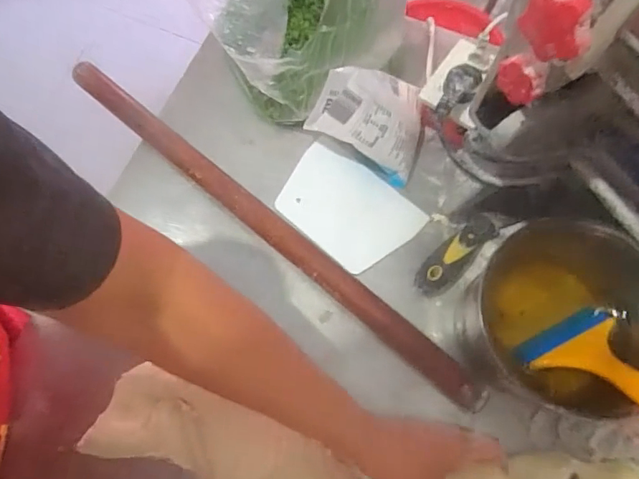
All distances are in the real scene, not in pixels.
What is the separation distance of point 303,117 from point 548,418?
384 mm

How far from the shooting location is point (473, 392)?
44.7cm

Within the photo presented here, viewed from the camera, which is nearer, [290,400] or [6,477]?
[290,400]

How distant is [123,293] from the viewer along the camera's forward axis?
0.305 m

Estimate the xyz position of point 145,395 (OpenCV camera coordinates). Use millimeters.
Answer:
(-163, 146, 439)

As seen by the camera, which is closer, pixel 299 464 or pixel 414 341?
pixel 299 464

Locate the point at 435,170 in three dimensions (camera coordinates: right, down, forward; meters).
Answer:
(0.128, -0.077, 0.543)

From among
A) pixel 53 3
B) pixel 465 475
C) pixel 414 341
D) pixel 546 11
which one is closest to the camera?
pixel 546 11

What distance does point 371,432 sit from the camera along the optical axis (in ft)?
1.192

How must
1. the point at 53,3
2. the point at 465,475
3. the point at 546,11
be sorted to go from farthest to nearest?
the point at 53,3
the point at 465,475
the point at 546,11

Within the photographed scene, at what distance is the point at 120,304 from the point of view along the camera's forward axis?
0.307 m

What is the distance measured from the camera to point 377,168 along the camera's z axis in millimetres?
543

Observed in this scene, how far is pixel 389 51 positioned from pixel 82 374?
0.467 metres

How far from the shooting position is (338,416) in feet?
1.172

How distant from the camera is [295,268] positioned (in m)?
0.518

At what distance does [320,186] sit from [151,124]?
0.662ft

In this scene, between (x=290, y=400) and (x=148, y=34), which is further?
(x=148, y=34)

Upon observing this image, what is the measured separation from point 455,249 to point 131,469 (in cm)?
38.1

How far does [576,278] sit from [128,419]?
1.459ft

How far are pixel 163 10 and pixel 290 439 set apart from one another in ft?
5.211

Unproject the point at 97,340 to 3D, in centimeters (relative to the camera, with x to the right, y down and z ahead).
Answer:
(-23.4, 10.7, 49.0)

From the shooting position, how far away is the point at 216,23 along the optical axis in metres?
0.521

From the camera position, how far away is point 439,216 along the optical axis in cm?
52.7
